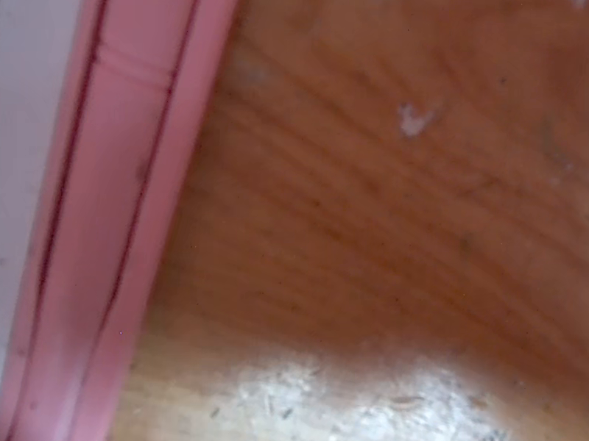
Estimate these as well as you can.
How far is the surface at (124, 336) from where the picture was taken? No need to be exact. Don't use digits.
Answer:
eighty-one millimetres
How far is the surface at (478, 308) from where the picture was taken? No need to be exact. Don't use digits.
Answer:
seventy-nine millimetres
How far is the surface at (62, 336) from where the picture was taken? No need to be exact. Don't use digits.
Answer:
eighty-one millimetres
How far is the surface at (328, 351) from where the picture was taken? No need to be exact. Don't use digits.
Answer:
eighty-two millimetres
